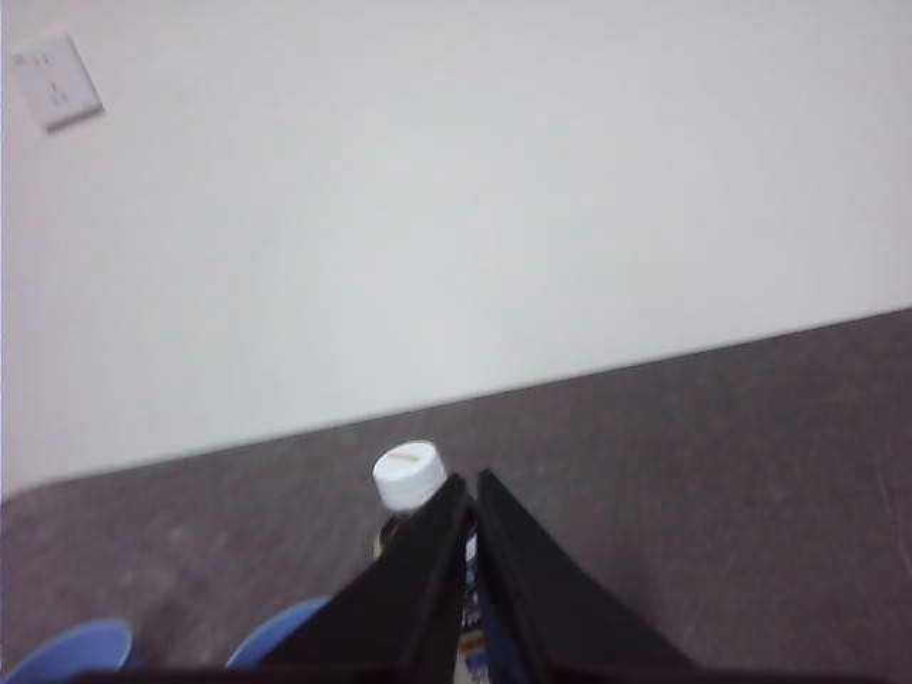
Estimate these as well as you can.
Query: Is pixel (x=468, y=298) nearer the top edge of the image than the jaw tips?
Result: Yes.
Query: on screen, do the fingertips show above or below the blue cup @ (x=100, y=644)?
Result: In the shot, the fingertips are above the blue cup @ (x=100, y=644).
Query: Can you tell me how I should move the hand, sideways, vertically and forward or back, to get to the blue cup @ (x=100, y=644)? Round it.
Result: Head 23cm to the left, 25cm down and 20cm forward.
